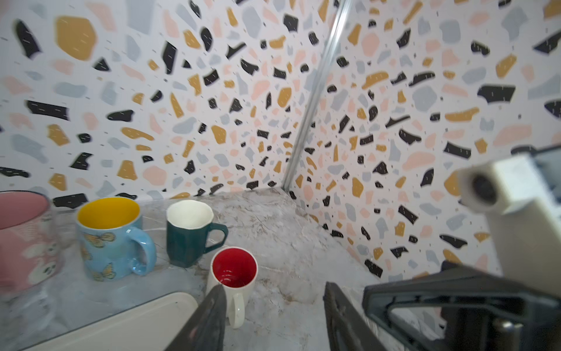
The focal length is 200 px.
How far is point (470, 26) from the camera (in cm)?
44.7
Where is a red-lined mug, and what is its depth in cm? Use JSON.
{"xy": [234, 271], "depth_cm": 39.1}
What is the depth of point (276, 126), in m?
0.714
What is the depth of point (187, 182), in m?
0.610
